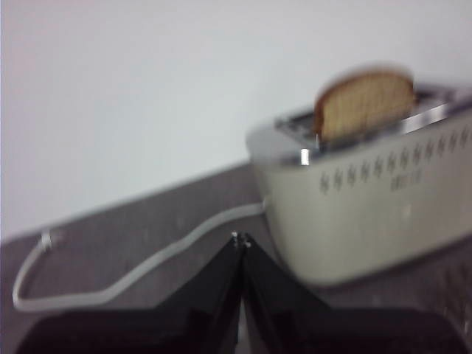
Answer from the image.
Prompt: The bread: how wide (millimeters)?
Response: 54 mm

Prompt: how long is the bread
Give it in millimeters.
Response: 97 mm

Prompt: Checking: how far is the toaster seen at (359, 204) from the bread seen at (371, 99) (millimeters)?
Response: 100 mm

